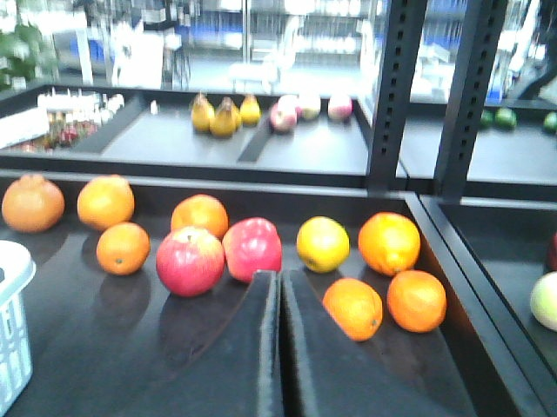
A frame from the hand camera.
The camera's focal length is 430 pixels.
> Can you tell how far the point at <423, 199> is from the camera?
30.7 inches
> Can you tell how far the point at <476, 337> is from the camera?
18.7 inches
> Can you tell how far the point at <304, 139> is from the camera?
50.3 inches
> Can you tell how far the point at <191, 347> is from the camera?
20.5 inches
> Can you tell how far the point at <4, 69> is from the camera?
85.6 inches
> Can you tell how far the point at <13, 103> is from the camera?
53.6 inches
